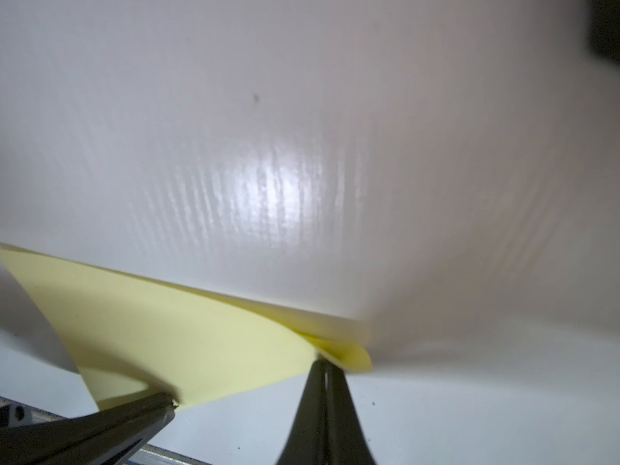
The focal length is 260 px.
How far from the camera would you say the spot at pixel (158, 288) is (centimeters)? approx. 8.8 centimetres
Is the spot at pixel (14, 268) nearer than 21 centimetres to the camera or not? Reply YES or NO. YES
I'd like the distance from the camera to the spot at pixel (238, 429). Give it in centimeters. approx. 15.7 centimetres
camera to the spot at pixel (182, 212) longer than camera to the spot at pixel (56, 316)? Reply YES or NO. NO
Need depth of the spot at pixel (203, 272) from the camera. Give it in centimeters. approx. 7.7 centimetres
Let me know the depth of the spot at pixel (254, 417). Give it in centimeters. approx. 14.2 centimetres
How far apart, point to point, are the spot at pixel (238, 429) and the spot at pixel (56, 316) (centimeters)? approx. 10.8 centimetres
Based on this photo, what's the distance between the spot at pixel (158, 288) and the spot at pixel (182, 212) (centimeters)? approx. 3.8 centimetres
